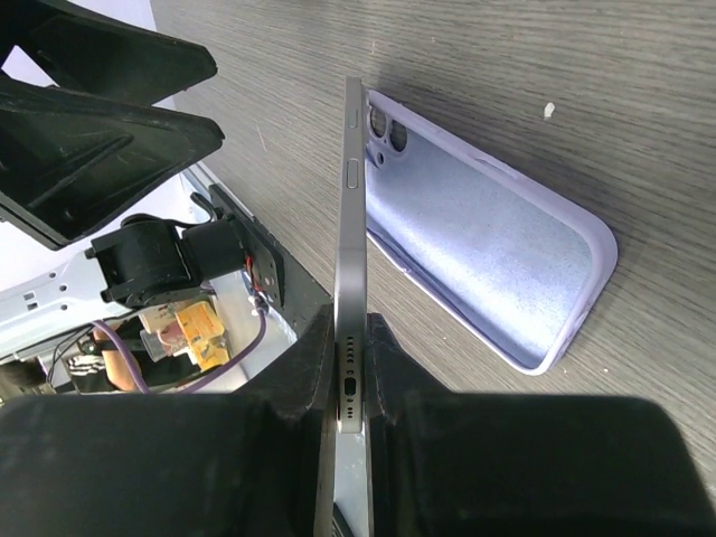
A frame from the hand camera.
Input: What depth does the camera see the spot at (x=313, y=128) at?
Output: 290 mm
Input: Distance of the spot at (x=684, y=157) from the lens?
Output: 117 mm
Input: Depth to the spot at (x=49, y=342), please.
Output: 723 mm
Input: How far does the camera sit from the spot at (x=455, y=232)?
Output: 205 mm
